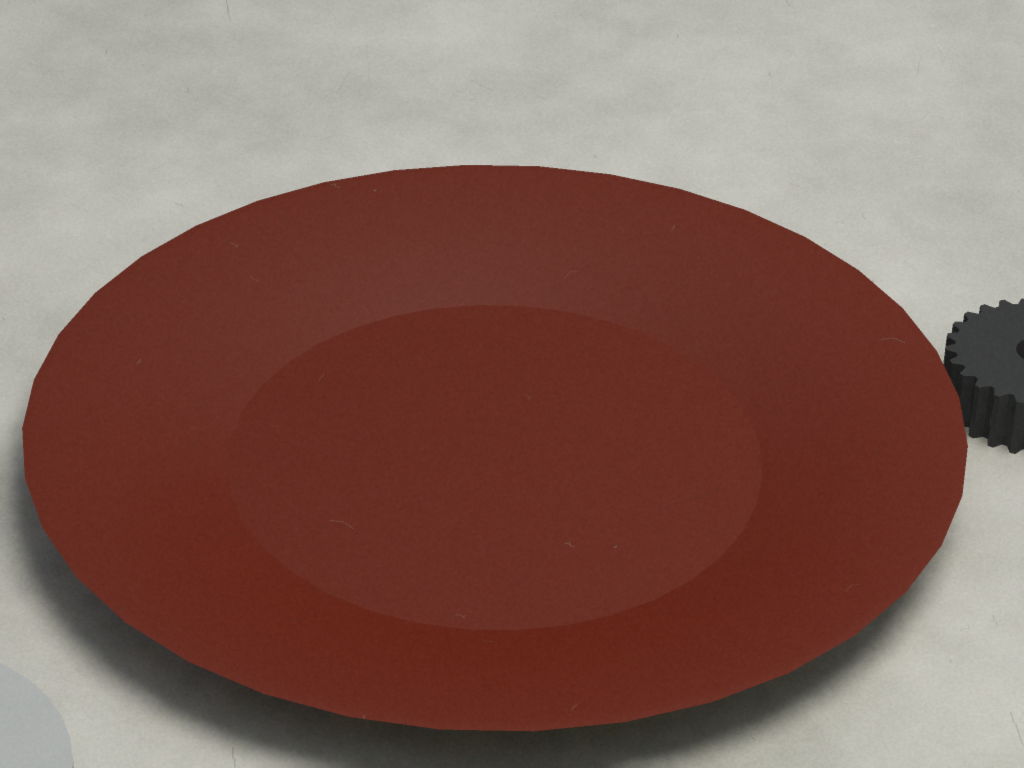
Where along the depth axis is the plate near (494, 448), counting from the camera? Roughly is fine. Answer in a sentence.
Its depth is about 78 centimetres.

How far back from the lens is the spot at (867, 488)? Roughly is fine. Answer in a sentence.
That's 76 centimetres.

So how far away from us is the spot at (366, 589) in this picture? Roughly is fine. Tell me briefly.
73 centimetres.

